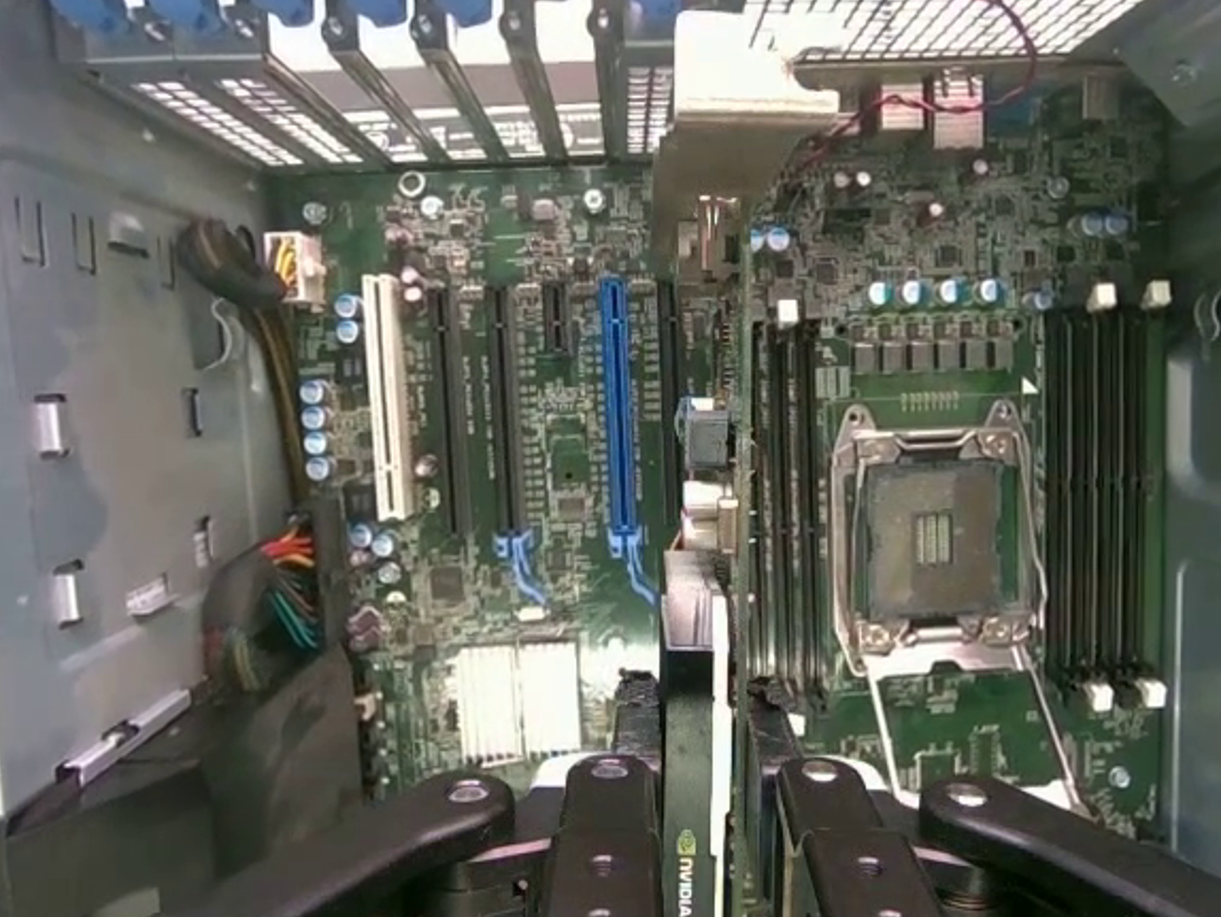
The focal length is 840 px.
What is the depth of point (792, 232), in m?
0.304
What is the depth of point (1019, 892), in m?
0.091
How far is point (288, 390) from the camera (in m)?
0.297
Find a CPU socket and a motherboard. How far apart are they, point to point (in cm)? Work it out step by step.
CPU socket: pixel (932, 520), depth ≈ 31.4 cm
Motherboard: pixel (947, 281), depth ≈ 30.1 cm
Gap in the image plane ≈ 8.7 cm
Depth gap = 31.4 − 30.1 = 1.3 cm
Distance = √(gap in the image plane² + depth gap²) = √(8.7² + 1.3²) = 8.8 cm
